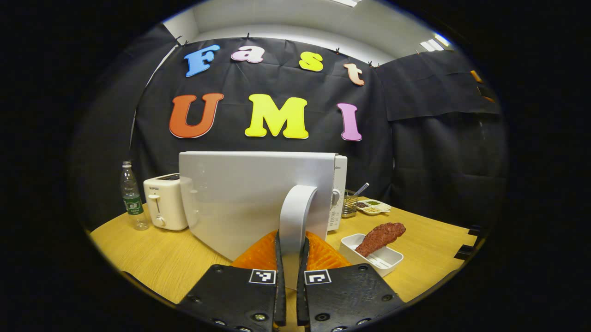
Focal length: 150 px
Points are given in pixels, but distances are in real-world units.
The direct distance between the spot at column 222, row 182 and the spot at column 333, row 87 works out to 1043 millimetres.
Weighing the spot at column 323, row 175 against the spot at column 222, row 86 for camera distance, the nearer is the spot at column 323, row 175.
From the camera, the spot at column 354, row 128 is more distant than the spot at column 257, row 165 by 759 millimetres.
Judging by eye, the spot at column 222, row 182 is 167 millimetres from the camera.
From where the picture was taken, the spot at column 333, row 87 is about 869 millimetres away.
Judging by eye, the spot at column 373, row 212 is 516 millimetres from the camera.
